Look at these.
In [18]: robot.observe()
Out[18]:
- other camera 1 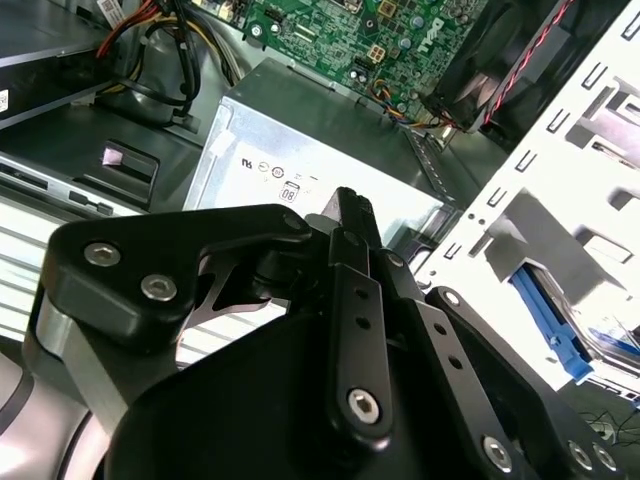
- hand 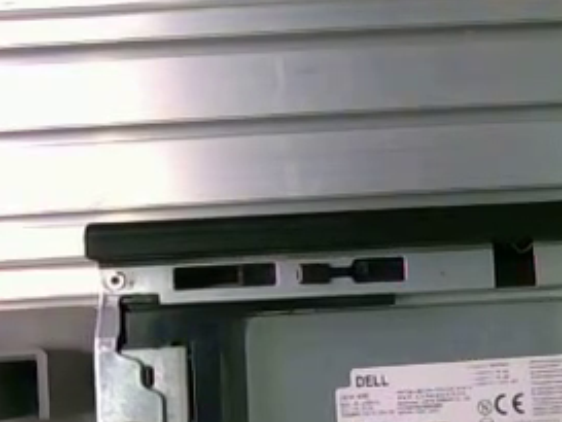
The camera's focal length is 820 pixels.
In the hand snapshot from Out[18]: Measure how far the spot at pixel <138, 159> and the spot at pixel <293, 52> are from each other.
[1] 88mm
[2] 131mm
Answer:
1
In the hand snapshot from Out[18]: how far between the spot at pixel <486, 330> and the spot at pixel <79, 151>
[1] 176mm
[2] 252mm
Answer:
2
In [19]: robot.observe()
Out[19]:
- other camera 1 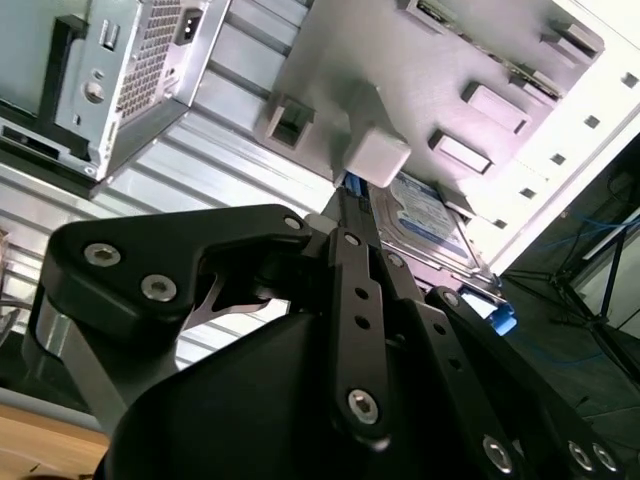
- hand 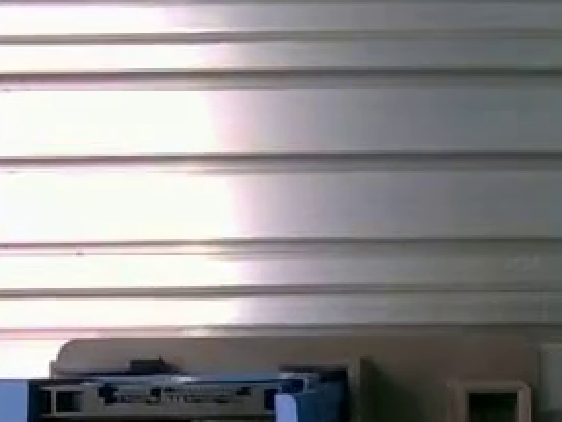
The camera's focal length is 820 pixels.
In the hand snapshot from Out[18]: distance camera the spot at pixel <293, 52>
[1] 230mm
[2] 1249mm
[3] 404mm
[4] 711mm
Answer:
3
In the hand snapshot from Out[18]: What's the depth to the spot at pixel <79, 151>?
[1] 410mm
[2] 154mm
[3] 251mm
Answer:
1
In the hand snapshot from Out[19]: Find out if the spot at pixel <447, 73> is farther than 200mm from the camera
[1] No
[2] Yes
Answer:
2
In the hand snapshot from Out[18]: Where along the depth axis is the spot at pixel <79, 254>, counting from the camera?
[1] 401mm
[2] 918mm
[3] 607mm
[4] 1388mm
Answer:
1
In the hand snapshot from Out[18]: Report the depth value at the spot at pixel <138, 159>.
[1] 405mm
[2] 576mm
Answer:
1
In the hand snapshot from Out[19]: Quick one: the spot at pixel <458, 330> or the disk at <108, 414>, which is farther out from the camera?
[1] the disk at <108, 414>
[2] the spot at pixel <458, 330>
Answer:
2
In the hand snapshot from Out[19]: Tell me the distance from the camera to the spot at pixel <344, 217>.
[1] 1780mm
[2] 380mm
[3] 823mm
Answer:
2
